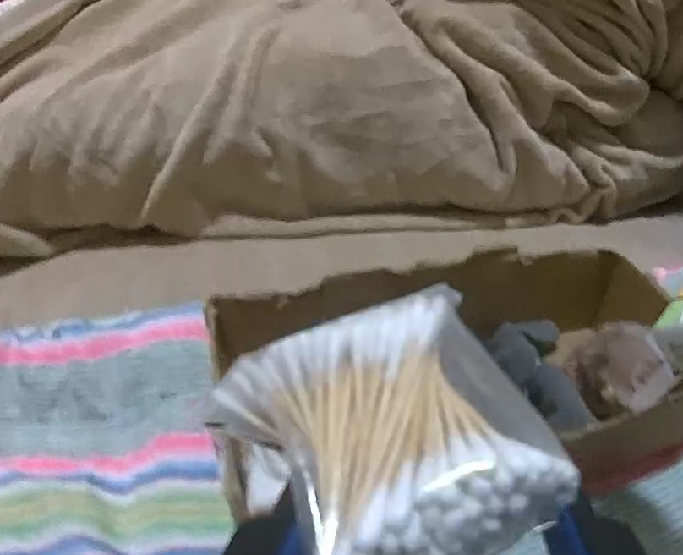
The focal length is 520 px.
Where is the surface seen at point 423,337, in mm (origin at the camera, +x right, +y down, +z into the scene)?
(19, 14, 120)

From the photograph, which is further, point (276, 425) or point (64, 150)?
point (64, 150)

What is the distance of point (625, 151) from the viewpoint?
1.702ft

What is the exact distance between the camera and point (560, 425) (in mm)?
235

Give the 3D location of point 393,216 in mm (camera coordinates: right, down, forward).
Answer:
(49, -59, 495)

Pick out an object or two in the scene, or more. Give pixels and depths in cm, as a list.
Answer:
- striped towel [12, 503]: 22.6 cm
- rumpled tan blanket [308, 89]: 44.4 cm
- open cardboard box [265, 317]: 26.9 cm

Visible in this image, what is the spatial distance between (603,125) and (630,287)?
0.306 meters

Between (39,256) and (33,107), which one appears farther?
(39,256)

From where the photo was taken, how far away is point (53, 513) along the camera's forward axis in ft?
0.716

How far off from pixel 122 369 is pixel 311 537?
0.253 m

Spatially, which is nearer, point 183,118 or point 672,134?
point 183,118

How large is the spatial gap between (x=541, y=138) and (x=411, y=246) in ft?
0.604

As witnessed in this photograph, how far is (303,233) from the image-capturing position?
0.476 meters

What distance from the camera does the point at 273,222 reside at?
477 mm

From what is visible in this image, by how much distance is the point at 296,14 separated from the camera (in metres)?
0.536

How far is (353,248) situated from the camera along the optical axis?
0.466m

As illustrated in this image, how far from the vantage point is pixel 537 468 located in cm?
9.0

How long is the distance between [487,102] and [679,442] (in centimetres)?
35.6
